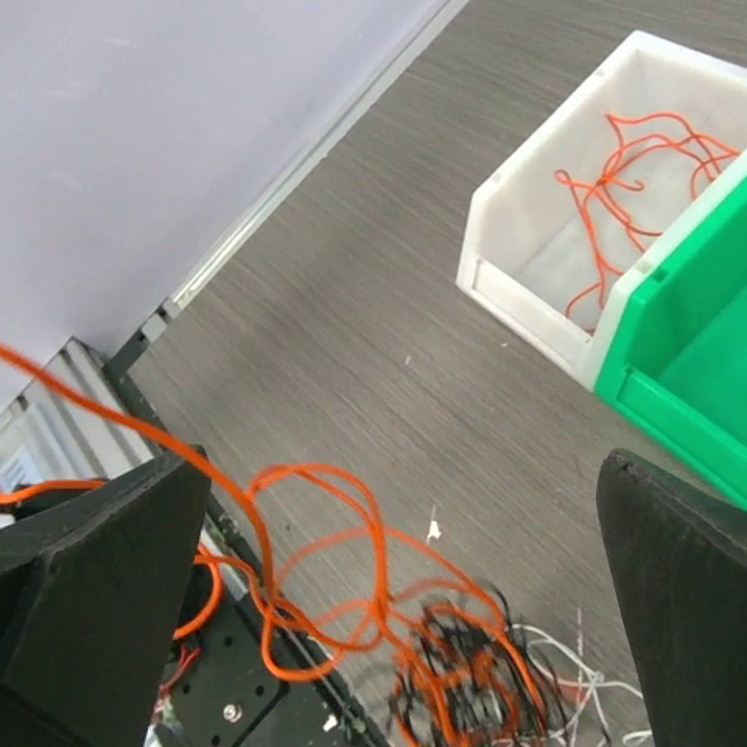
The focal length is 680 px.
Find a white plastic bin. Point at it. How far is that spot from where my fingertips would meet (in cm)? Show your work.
Where the fingertips would meet: pixel (396, 463), depth ≈ 14.9 cm
White plastic bin: pixel (526, 256), depth ≈ 45.0 cm
Ahead = object depth − fingertip depth = 45.0 − 14.9 = 30.1 cm
Right of the fingertips ≈ 8.1 cm
Down from the fingertips ≈ -10.2 cm
Total distance = √(ahead² + right² + down²) = √(30.1² + 8.1² + (-10.2)²) = 32.8 cm
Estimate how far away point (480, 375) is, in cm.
44.0
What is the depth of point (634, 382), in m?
0.347
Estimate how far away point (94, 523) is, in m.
0.098
